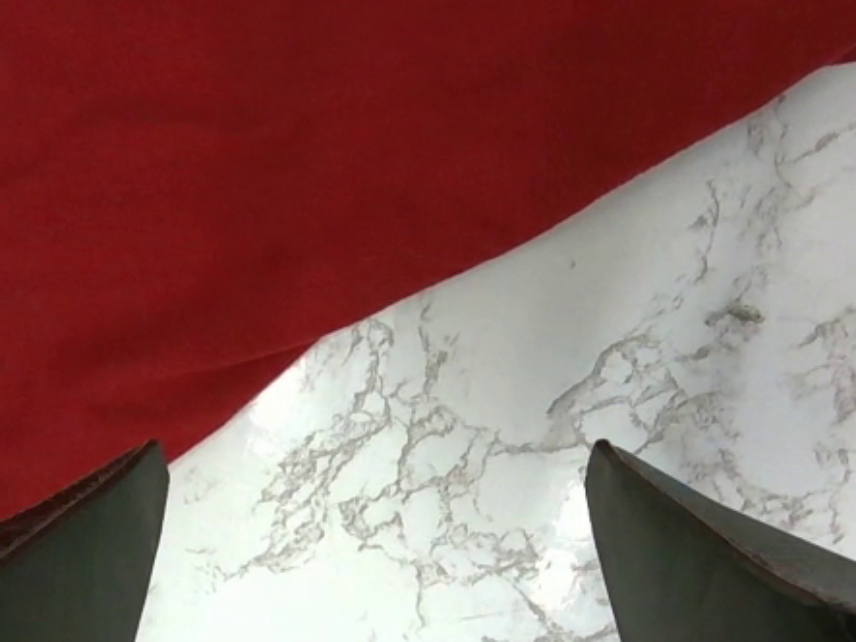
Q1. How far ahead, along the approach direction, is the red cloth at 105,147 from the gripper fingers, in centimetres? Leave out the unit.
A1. 10.5

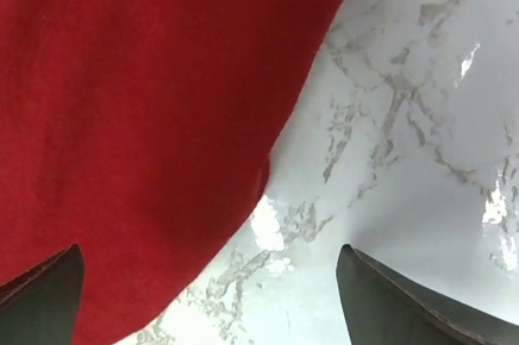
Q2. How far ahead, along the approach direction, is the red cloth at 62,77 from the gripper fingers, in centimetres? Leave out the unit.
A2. 5.2

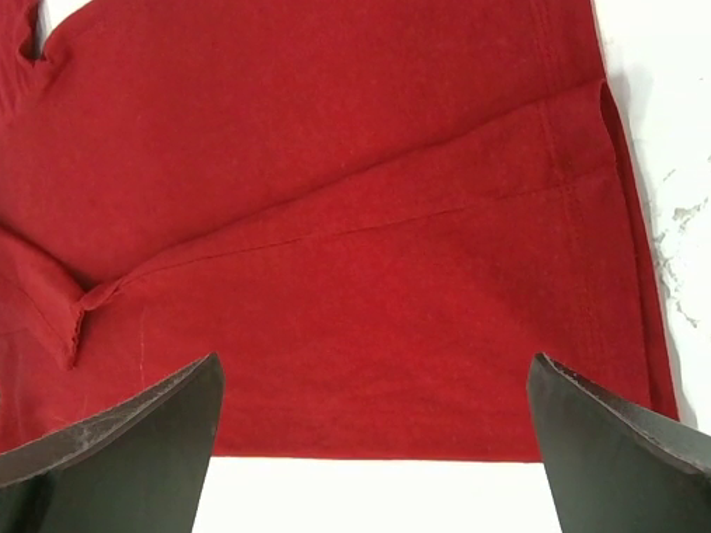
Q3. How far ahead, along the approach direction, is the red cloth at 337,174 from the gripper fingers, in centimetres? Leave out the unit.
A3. 16.5

